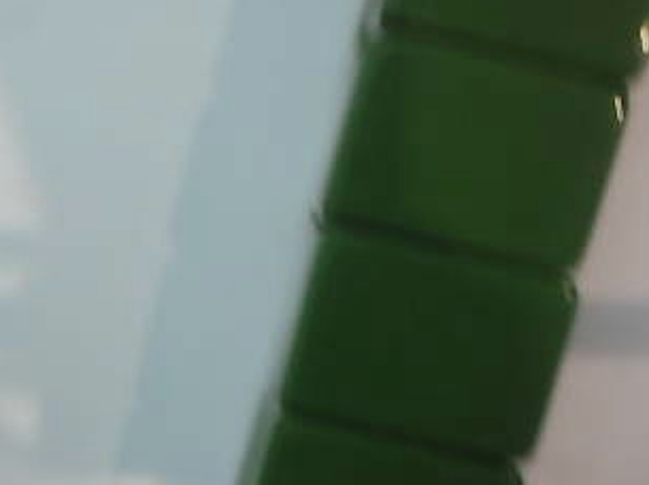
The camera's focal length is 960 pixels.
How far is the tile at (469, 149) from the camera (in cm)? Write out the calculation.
Real size ~ 4.3 cm
Edge pixels: (345, 123), (605, 178)
Apparent size = sqrt((605 - 345)**2 + (178 - 123)**2) = 266 px
Depth = focal length * real size / apparent size = 960 * 4.3 / 266 = 15.5 cm
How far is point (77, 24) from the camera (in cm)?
20.1
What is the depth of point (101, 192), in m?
0.203
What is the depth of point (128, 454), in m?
0.206
